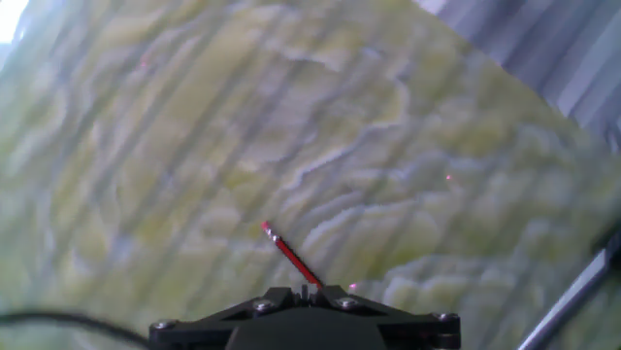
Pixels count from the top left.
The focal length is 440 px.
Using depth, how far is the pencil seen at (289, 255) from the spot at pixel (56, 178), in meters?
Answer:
0.205 m
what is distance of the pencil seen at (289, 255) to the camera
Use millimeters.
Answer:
378 mm
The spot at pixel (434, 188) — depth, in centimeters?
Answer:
39.0 cm
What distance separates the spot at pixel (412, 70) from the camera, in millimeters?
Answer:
391 mm
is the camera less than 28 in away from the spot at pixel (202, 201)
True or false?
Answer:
True
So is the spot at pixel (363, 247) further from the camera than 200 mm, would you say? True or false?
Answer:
True
